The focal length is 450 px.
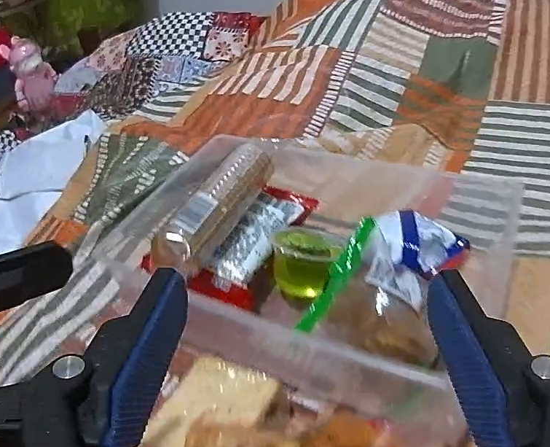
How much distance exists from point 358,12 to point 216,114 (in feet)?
0.862

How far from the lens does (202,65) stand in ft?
3.352

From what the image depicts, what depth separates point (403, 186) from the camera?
319 mm

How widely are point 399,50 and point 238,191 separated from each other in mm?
391

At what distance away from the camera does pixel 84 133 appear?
2.684 ft

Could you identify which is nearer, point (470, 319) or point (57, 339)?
point (470, 319)

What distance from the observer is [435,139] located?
1.646 feet

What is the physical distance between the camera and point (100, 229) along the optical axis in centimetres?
41.8

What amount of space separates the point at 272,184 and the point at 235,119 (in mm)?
218

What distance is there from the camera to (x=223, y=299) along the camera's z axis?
307 mm

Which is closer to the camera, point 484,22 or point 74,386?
point 74,386

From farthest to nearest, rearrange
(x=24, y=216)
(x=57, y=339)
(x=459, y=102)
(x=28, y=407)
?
(x=24, y=216) → (x=459, y=102) → (x=57, y=339) → (x=28, y=407)

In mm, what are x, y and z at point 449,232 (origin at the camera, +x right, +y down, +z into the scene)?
(120, 8, 297)

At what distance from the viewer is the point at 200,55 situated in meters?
1.029

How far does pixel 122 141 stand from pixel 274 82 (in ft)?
0.718

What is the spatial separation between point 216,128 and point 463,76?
1.129ft

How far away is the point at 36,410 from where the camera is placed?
69 millimetres

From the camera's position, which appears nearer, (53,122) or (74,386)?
(74,386)

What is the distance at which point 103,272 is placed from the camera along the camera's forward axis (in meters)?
0.381

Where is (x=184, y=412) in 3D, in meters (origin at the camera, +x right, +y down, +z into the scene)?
(-0.052, 0.108, 0.239)

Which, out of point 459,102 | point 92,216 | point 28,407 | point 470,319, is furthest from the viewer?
point 459,102

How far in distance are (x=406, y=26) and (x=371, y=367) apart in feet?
1.814

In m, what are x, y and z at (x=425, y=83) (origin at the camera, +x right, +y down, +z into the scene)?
(0.200, -0.184, 0.555)
